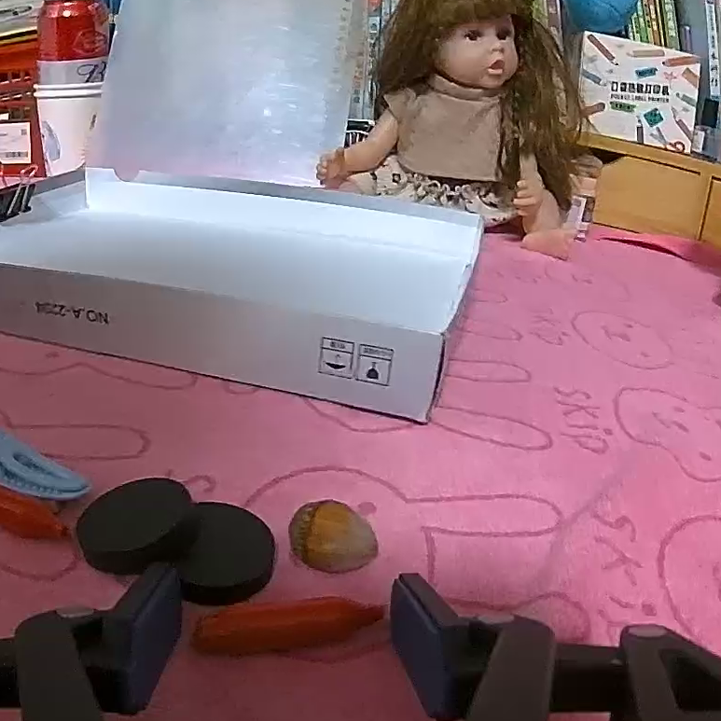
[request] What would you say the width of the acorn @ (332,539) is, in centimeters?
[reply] 2.2 centimeters wide.
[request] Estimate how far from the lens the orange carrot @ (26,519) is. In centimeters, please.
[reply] Approximately 18.2 centimeters.
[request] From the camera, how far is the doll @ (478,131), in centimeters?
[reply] 50.3 centimeters from the camera.
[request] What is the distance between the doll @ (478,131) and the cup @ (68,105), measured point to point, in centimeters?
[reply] It comes to 35.3 centimeters.
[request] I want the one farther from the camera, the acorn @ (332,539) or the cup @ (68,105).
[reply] Probably the cup.
